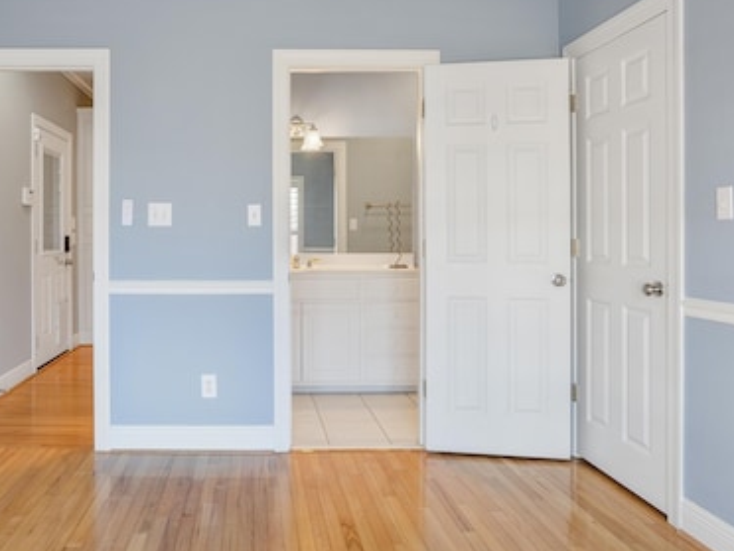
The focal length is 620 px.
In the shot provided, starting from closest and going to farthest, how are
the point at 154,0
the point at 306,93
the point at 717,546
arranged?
the point at 717,546, the point at 154,0, the point at 306,93

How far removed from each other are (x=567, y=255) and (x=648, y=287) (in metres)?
0.55

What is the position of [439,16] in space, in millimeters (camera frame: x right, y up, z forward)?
(352, 1336, 3304)

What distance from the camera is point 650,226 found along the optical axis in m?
2.75

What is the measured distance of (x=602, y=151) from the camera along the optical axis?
305 centimetres

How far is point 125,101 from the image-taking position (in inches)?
119

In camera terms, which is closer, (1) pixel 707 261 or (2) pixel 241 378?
(1) pixel 707 261

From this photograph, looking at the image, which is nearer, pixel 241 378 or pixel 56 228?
pixel 241 378

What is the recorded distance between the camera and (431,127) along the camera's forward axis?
319 centimetres

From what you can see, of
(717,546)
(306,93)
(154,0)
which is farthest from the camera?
(306,93)

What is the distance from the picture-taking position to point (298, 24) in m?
3.16

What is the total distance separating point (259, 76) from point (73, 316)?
3.85m

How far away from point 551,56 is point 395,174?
5.95 ft

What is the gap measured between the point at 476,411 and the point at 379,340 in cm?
131

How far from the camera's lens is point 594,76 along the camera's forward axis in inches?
122

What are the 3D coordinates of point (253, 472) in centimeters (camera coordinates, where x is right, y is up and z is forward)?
(-54, -92, 289)

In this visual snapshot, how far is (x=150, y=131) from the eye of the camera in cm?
304

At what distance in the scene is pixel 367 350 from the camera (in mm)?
4465

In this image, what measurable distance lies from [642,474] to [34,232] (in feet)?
14.5

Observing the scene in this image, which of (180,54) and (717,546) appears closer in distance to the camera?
(717,546)

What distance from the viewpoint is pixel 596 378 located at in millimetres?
3155

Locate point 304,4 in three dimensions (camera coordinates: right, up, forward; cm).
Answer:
(-33, 139, 317)

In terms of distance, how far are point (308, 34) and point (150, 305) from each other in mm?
1607
